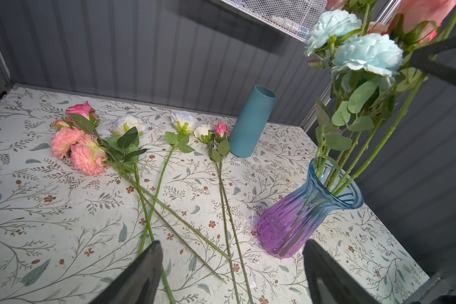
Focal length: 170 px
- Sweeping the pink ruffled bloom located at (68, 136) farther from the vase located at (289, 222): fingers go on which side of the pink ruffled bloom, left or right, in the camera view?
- Right.
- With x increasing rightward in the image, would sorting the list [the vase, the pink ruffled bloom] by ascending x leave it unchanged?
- No.
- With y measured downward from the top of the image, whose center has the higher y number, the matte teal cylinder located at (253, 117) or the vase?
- The vase.
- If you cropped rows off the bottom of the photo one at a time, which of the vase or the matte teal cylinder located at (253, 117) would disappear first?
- The vase.
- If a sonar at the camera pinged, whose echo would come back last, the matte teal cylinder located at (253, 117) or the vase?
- The matte teal cylinder.
